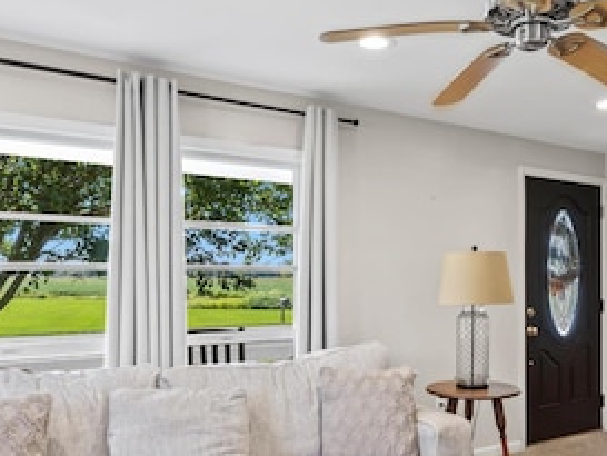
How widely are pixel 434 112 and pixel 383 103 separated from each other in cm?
39

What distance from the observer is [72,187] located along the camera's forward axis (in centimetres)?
349

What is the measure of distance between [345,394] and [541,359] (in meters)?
2.43

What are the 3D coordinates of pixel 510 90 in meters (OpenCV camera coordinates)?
(1.20, -0.79, 3.67)

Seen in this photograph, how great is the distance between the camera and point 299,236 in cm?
386

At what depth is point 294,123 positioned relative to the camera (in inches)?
156

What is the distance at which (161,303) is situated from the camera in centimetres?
339

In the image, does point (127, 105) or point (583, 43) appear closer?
point (583, 43)

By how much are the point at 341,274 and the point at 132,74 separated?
63.2 inches

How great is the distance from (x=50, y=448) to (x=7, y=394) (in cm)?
27

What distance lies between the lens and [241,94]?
151 inches

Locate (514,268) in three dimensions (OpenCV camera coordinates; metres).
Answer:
(1.61, 0.31, 4.75)

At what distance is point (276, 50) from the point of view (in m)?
3.26

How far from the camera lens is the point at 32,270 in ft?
11.1

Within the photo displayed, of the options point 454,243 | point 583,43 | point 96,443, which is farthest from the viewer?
point 454,243

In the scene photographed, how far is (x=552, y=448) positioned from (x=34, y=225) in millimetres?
3772

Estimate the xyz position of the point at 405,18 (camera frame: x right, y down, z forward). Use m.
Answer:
(0.44, -0.87, 2.75)

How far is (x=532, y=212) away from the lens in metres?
4.90

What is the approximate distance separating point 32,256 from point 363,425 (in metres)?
1.79

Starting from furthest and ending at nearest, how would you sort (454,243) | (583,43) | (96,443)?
(454,243) → (96,443) → (583,43)

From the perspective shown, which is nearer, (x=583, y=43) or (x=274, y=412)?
(x=583, y=43)

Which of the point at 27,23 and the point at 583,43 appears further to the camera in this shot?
the point at 27,23

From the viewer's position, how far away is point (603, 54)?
2046 millimetres
